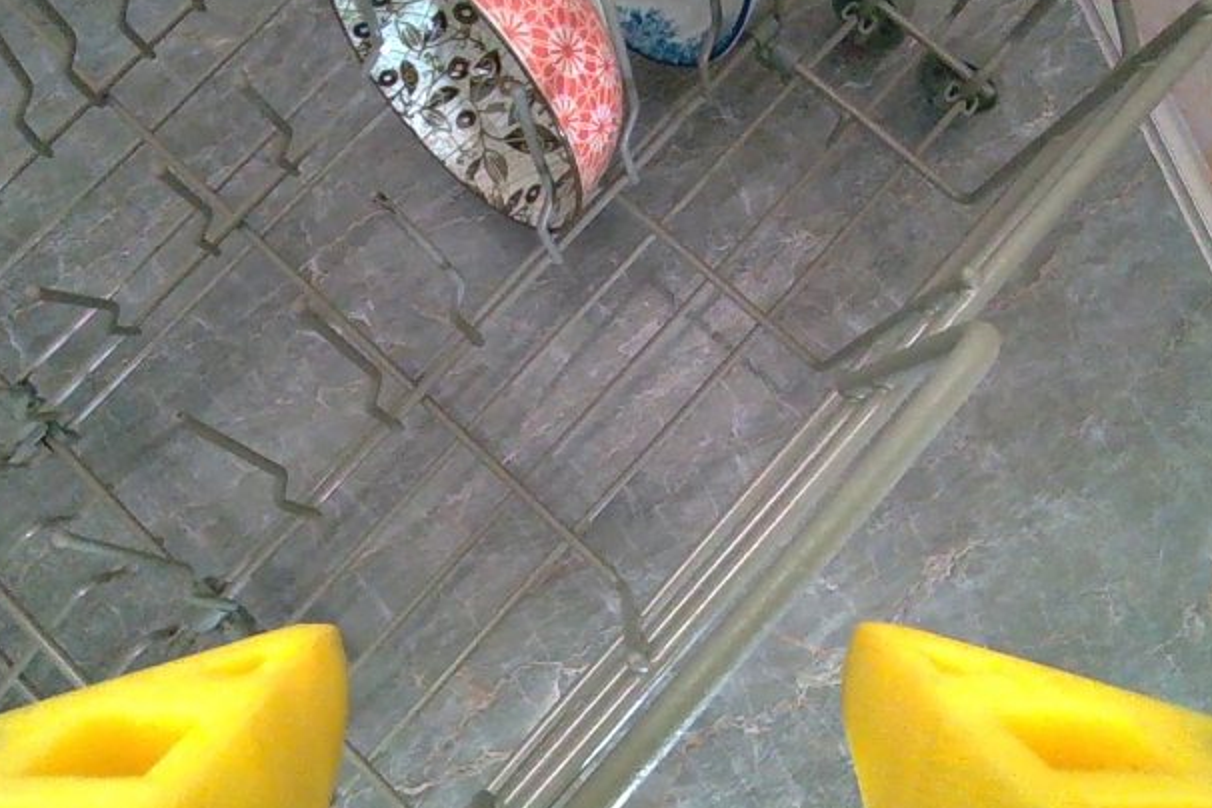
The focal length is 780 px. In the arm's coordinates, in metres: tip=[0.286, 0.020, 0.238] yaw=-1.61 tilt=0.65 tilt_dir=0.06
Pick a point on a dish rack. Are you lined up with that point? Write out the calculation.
Dish rack: at (271, 385)
Going straight down, the gripper lands at: (635, 563)
Gap right in the image ≈ -0.154 m
Gap up in the image ≈ 0.074 m
Image right, in the arm's axes = (cos(yaw), sin(yaw)) = (cos(-1.61), sin(-1.61)) = (-0.039, -0.999)
Image up, in the arm's axes = (-sin(yaw), cos(yaw)) = (0.999, -0.039)
Move = gap right × image right + gap up × image up = -0.154 × (-0.039, -0.999) + 0.074 × (0.999, -0.039) = (0.080, 0.151) m
Target = tip + move = (0.286, 0.020) + (0.080, 0.151) = (0.366, 0.171) m
Distance to move = √(0.080² + 0.151²) = 0.171 m
Lined up (within 0.02 m)? 0.171 ≥ 0.02, so no
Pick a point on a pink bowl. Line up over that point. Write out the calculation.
Pink bowl: at (485, 15)
Going straight down, the gripper lands at: (635, 563)
Gap right in the image ≈ -0.034 m
Gap up in the image ≈ 0.148 m
Image right, in the arm's axes = (cos(yaw), sin(yaw)) = (cos(-1.61), sin(-1.61)) = (-0.039, -0.999)
Image up, in the arm's axes = (-sin(yaw), cos(yaw)) = (0.999, -0.039)
Move = gap right × image right + gap up × image up = -0.034 × (-0.039, -0.999) + 0.148 × (0.999, -0.039) = (0.149, 0.028) m
Target = tip + move = (0.286, 0.020) + (0.149, 0.028) = (0.435, 0.048) m
Distance to move = √(0.149² + 0.028²) = 0.152 m
Lined up already (within 0.02 m)? 0.152 ≥ 0.02, so no
